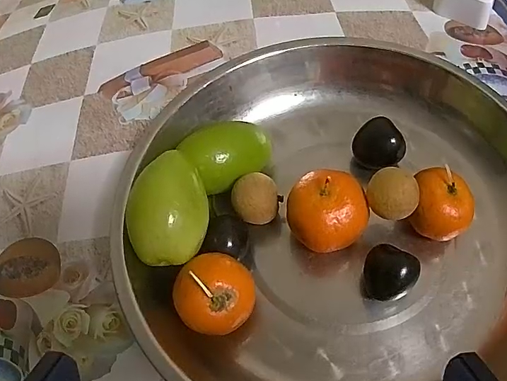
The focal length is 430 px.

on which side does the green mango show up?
Left.
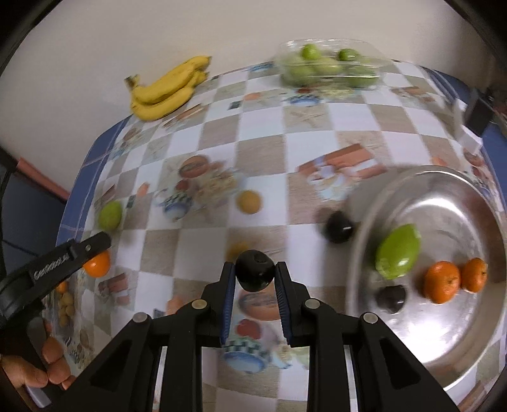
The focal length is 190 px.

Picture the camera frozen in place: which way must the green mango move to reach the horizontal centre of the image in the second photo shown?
Left.
